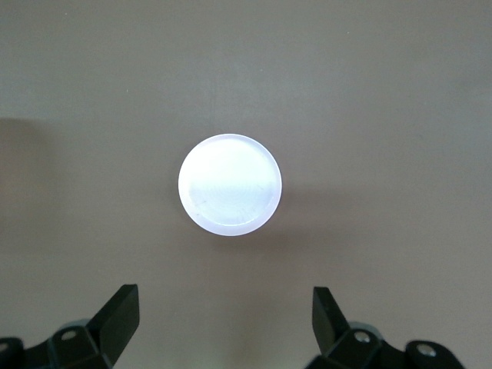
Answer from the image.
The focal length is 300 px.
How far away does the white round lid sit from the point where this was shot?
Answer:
Roughly 54.0 centimetres from the viewpoint.
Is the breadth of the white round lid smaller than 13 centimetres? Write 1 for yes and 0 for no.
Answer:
0
